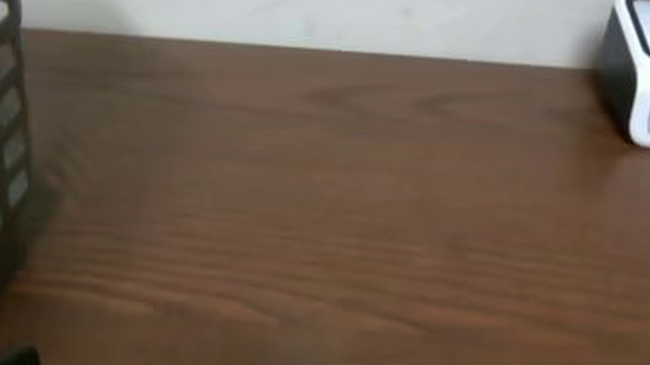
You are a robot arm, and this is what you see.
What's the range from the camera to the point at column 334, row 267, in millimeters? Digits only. 364
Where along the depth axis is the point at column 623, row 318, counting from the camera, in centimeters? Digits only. 33.7
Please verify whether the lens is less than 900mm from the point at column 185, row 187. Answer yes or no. Yes.
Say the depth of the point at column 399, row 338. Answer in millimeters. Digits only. 323
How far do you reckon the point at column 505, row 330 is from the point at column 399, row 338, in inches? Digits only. 2.2
